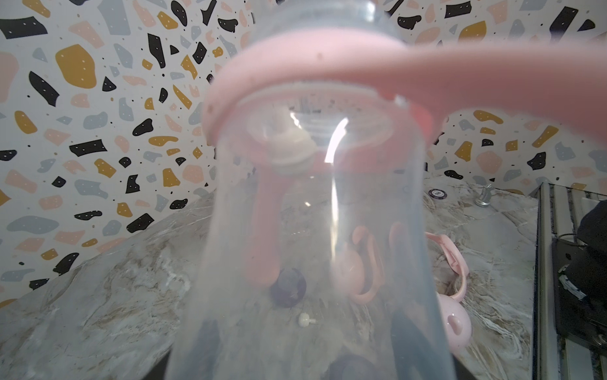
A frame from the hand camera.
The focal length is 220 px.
Give me the range from the camera to the point at (477, 143). Answer in a sentence.
The camera is separated from the point at (477, 143) by 61.9 centimeters.

the depth at the point at (428, 194)? Answer in a sentence.
The z-distance from the camera to the point at (428, 194) is 56.6 centimeters.

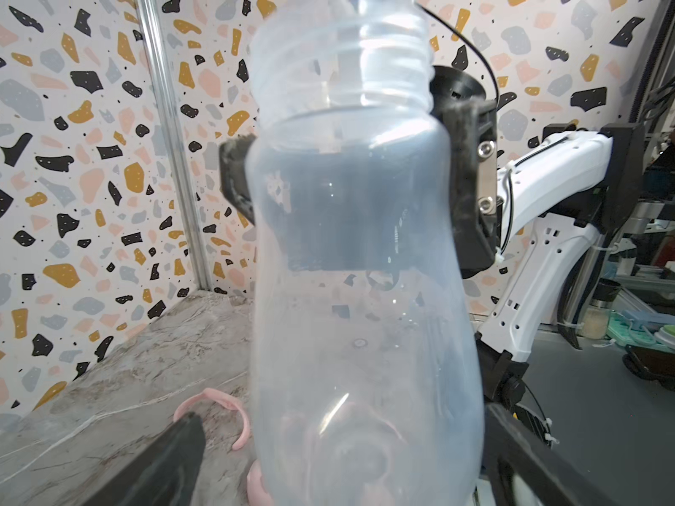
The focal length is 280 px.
Give me the range from the camera to the point at (492, 485). Answer in a sentence.
The camera is separated from the point at (492, 485) by 8.3 centimeters.

the depth at the point at (22, 275)? Answer in a sentence.
The z-distance from the camera to the point at (22, 275) is 48.3 centimeters.

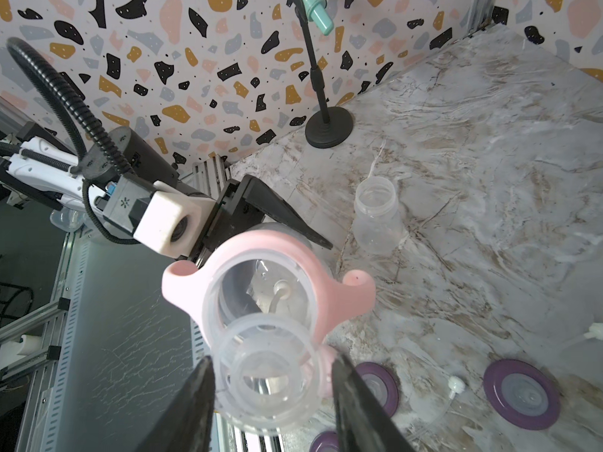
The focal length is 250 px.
Give me the range from the camera to the point at (537, 119). Answer in a sentence.
The camera is separated from the point at (537, 119) by 50.1 centimeters.

the depth at the point at (561, 327)? Answer in a sentence.
The z-distance from the camera to the point at (561, 327) is 36.6 centimeters.

